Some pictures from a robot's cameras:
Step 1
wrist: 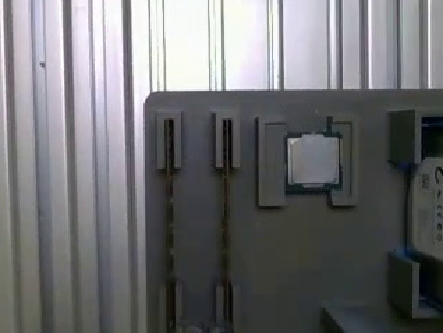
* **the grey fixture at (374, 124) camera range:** 36.9 cm
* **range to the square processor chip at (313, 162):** 35.5 cm
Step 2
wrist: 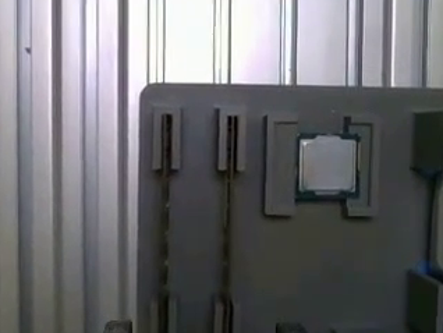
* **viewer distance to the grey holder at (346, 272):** 33.3 cm
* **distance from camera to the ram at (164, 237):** 32.1 cm
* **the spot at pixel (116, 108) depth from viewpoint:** 32.3 cm
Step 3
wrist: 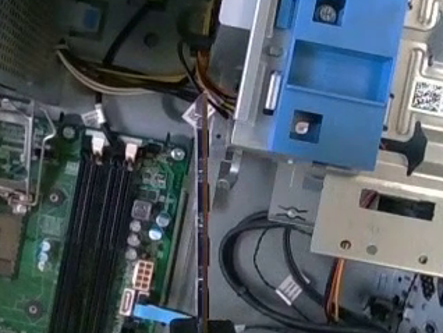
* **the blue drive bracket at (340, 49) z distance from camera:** 20.6 cm
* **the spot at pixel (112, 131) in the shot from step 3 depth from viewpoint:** 34.9 cm
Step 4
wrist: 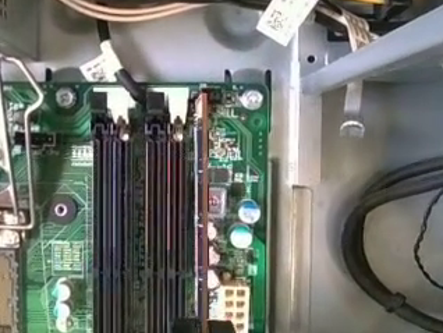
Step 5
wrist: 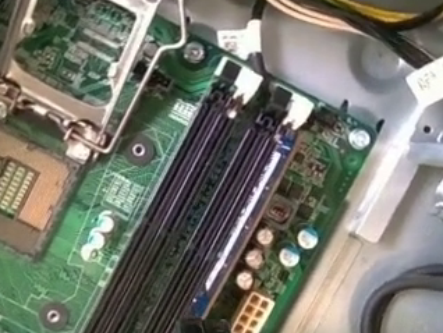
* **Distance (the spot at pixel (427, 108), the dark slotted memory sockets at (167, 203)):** 11.0 cm
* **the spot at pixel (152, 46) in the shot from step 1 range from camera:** 36.2 cm
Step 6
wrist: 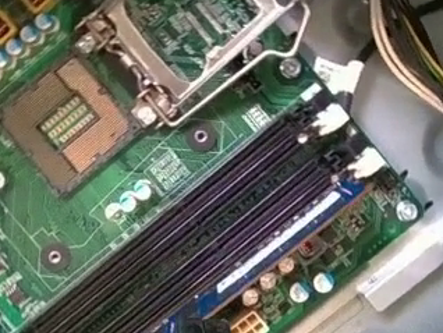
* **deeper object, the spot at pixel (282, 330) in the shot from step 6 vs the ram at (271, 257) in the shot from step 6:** The spot at pixel (282, 330) in the shot from step 6
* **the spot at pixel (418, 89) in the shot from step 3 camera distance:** 21.7 cm
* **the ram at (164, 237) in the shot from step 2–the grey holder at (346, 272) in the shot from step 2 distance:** 10.9 cm
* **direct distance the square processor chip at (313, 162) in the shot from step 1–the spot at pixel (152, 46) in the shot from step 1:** 12.9 cm
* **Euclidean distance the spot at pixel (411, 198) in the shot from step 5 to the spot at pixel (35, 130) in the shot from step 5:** 15.7 cm
